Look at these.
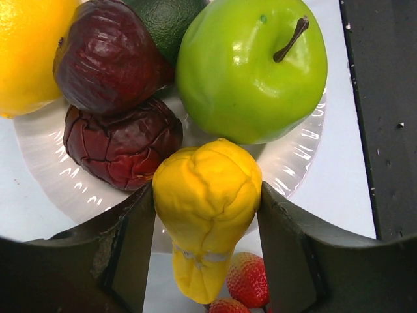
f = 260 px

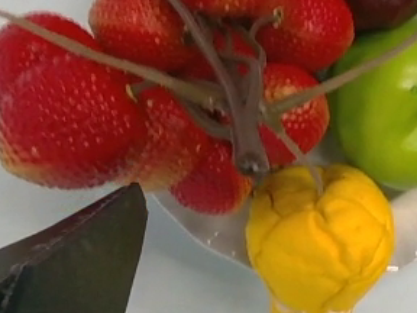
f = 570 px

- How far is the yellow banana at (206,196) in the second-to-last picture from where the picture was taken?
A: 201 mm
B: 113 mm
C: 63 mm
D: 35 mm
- B
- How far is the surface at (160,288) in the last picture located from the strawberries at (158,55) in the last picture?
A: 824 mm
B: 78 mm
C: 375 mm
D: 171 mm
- D
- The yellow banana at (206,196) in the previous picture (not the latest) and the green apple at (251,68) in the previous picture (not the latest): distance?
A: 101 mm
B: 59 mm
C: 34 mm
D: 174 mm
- B
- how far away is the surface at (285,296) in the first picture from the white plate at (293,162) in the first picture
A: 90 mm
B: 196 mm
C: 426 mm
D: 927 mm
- A
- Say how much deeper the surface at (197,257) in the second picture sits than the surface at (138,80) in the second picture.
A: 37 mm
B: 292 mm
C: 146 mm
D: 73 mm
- C
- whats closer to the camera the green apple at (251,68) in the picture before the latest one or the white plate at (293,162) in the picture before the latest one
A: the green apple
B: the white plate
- A
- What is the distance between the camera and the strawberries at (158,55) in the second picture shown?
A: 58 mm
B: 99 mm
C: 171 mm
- C
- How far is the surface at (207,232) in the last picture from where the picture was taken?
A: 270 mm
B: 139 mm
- A
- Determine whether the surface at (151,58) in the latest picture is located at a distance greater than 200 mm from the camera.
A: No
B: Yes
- A
